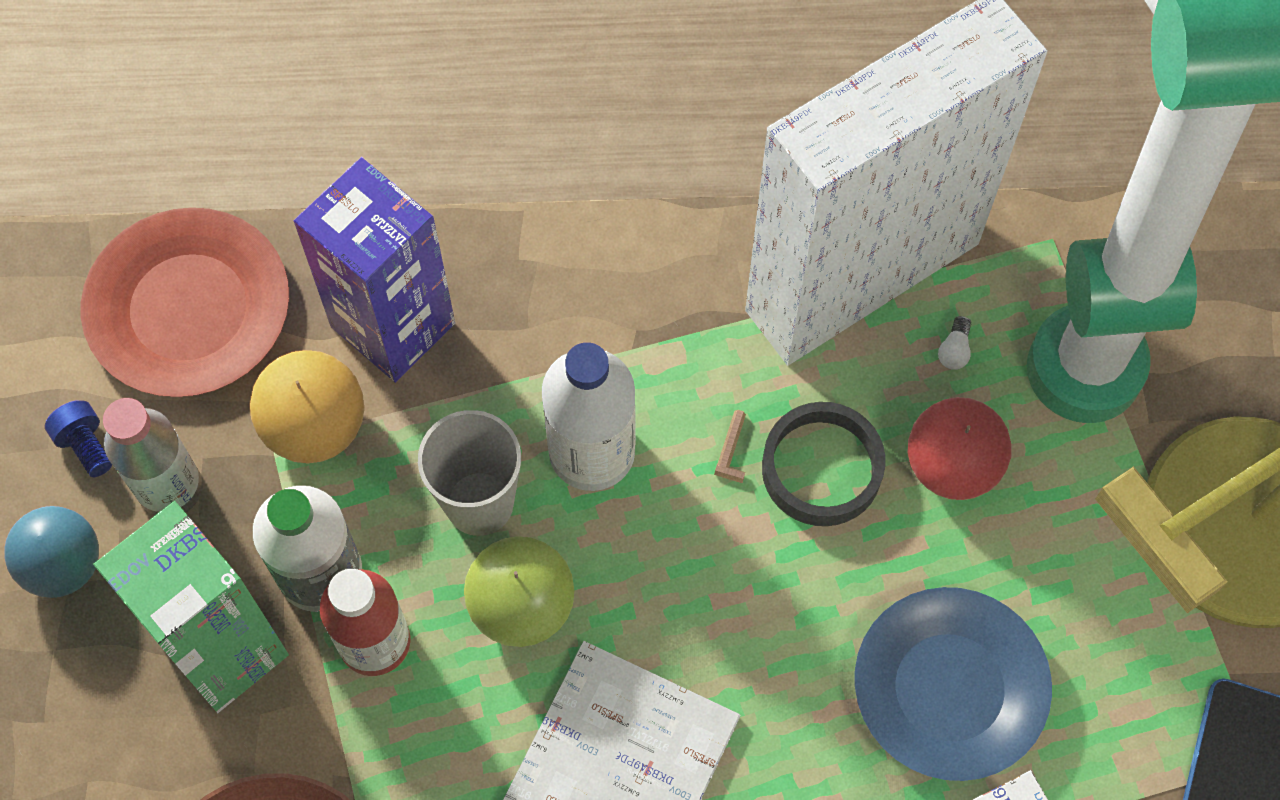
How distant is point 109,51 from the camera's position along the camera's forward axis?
241.6 centimetres

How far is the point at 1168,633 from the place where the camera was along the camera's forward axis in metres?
1.48

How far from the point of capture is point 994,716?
145.7 centimetres

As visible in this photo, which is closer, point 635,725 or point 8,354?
point 635,725

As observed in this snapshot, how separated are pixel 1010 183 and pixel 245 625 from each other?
4.183 ft

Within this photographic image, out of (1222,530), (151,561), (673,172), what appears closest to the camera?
(151,561)

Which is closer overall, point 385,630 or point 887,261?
point 385,630

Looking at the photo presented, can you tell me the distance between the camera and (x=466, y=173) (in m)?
2.36

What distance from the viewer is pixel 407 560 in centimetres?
150.4

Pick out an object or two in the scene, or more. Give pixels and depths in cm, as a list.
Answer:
- bottle [365, 622]: 137.5 cm
- box [377, 268]: 139.0 cm

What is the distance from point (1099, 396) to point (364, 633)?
0.57 metres

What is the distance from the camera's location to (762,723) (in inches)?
57.45

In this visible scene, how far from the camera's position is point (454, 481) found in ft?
4.98

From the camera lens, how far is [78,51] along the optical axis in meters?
2.42

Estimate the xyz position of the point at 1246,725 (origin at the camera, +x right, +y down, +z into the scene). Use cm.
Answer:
(43.7, 23.4, 145.1)

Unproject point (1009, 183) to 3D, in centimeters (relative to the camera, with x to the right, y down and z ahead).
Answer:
(43.1, -25.3, 235.2)

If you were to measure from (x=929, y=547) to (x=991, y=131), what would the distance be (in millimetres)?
318

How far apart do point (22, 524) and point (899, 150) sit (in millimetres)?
678
